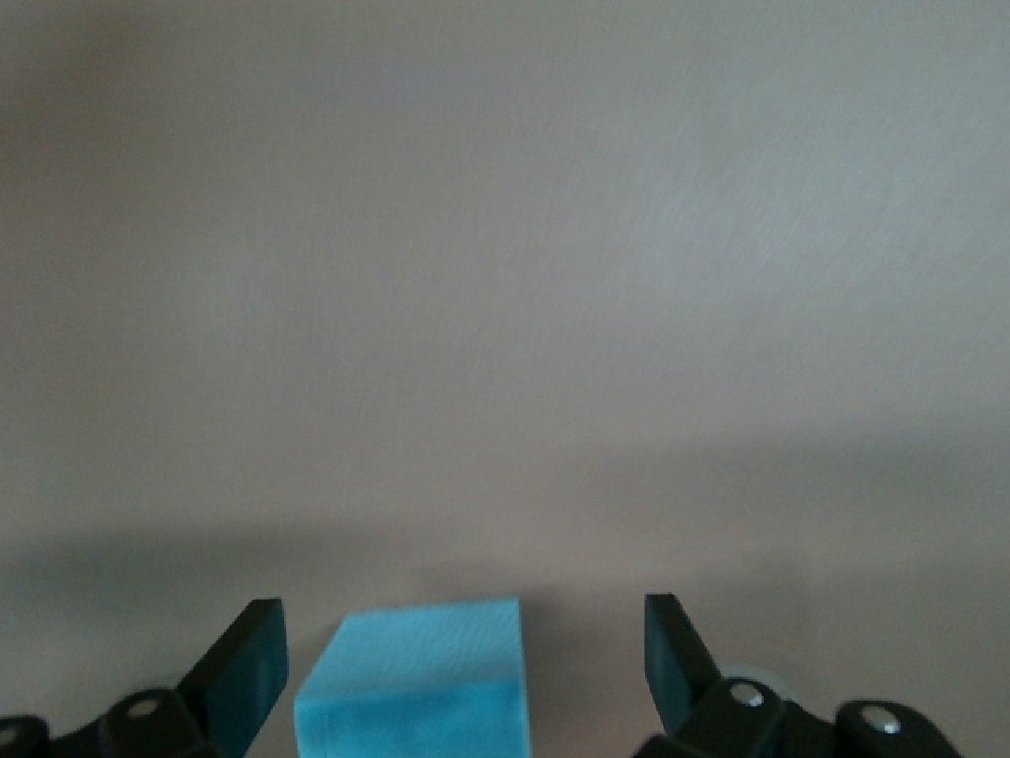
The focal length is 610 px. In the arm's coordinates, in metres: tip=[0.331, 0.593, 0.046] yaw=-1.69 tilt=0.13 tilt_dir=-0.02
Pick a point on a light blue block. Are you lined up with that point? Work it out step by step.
Light blue block: at (414, 684)
Spot straight below the gripper: (478, 553)
Offset right in the picture: about -0.014 m
Offset up in the picture: about -0.018 m
Picture right, in the arm's axes = (cos(yaw), sin(yaw)) = (cos(-1.69), sin(-1.69)) = (-0.119, -0.993)
Picture up, in the arm's axes = (-sin(yaw), cos(yaw)) = (0.993, -0.119)
Move = offset right * picture right + offset up * picture up = -0.014 * (-0.119, -0.993) + (-0.018) * (0.993, -0.119) = (-0.016, 0.016) m
Target = tip + move = (0.331, 0.593) + (-0.016, 0.016) = (0.315, 0.609) m
Length of the move = sqrt((-0.016)^2 + 0.016^2) = 0.023 m
Lined up (within 0.02 m)? 0.023 >= 0.02, so no
